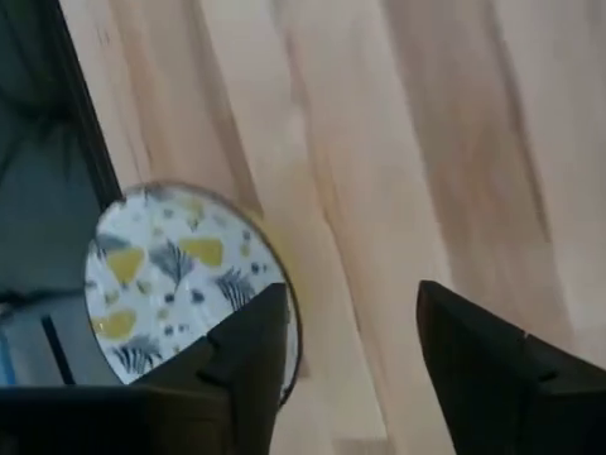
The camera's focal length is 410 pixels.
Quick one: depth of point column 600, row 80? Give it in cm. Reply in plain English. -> I'd estimate 14.7 cm.
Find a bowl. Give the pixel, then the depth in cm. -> column 174, row 293, 20.4 cm
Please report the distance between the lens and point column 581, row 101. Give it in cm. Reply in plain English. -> Depth: 15.0 cm.
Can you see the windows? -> no
